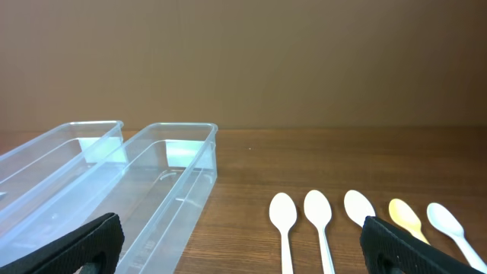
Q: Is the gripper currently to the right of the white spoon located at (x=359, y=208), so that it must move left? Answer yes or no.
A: No.
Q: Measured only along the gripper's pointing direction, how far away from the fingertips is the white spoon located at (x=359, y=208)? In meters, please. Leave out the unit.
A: 0.197
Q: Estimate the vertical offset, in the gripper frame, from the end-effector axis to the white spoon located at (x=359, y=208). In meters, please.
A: 0.162 down
